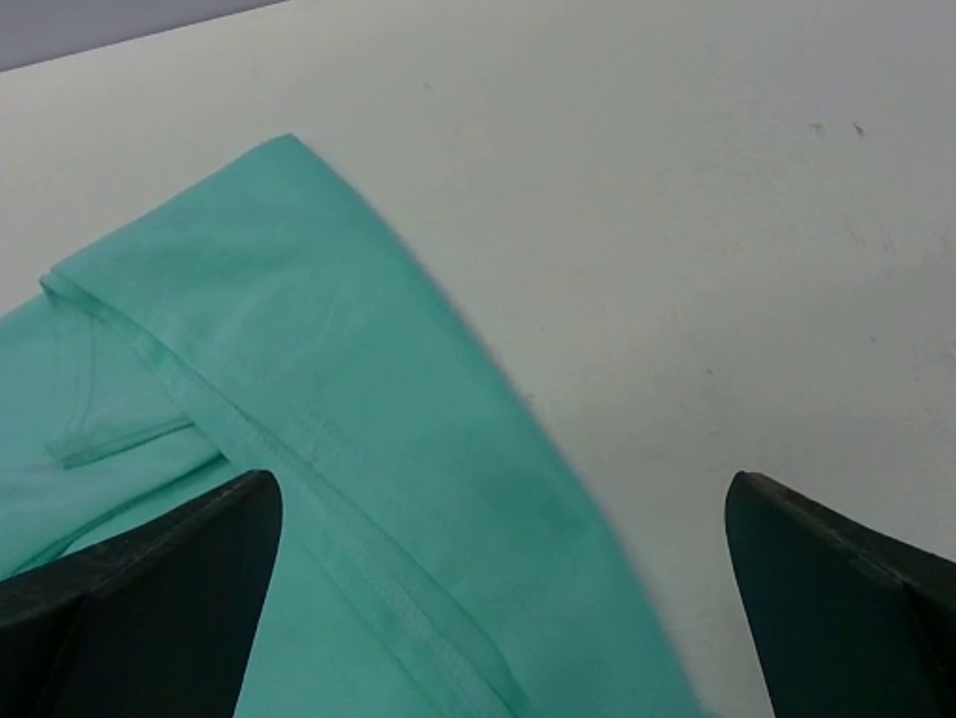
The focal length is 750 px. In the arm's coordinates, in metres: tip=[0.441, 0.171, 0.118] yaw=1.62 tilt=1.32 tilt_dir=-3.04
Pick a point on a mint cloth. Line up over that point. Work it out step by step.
Mint cloth: pixel (465, 677)
Spot straight below the gripper: (558, 580)
Gap right in the image ~ -0.030 m
Gap up in the image ~ -0.030 m
Image right, in the arm's axes = (cos(yaw), sin(yaw)) = (cos(1.62), sin(1.62)) = (-0.049, 0.999)
Image up, in the arm's axes = (-sin(yaw), cos(yaw)) = (-0.999, -0.049)
Move = gap right * image right + gap up * image up = -0.030 * (-0.049, 0.999) + (-0.030) * (-0.999, -0.049) = (0.031, -0.029) m
Goal = tip + move = (0.441, 0.171) + (0.031, -0.029) = (0.472, 0.142) m
Length of the move = sqrt(0.031**2 + (-0.029)**2) = 0.042 m
Lined up already (within 0.02 m)? 0.042 >= 0.02, so no
